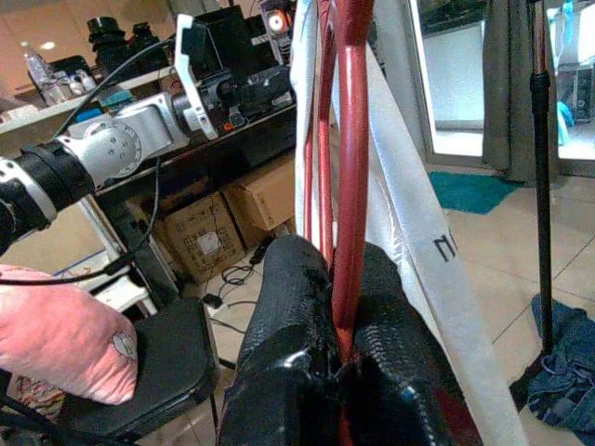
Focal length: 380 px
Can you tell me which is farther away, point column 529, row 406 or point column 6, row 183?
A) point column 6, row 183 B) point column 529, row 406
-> B) point column 529, row 406
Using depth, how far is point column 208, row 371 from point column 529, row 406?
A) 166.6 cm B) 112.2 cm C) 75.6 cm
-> C) 75.6 cm
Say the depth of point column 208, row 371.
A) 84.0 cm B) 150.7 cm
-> A) 84.0 cm
